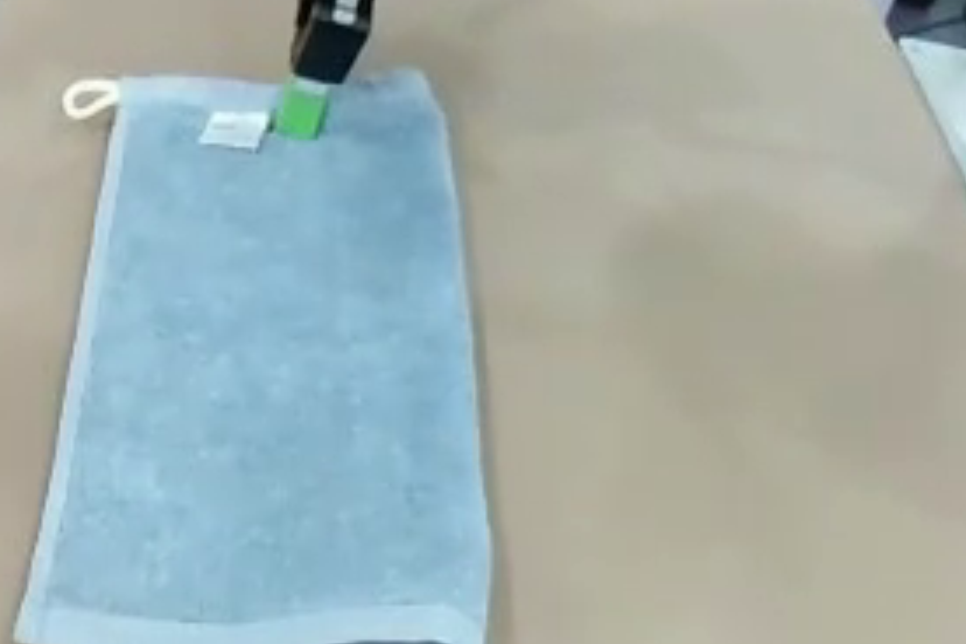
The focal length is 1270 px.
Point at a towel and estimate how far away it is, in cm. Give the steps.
Pixel: (267, 512)
Edges: (68, 385), (474, 385)
Span in the image = 474 - 68 = 406 px
Real span ≈ 17.8 cm
Distance = focal length * real span / span in the image = 1270 * 17.8 / 406 = 55.7 cm
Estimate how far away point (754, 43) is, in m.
0.77
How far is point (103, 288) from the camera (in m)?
0.58
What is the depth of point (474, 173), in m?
0.66
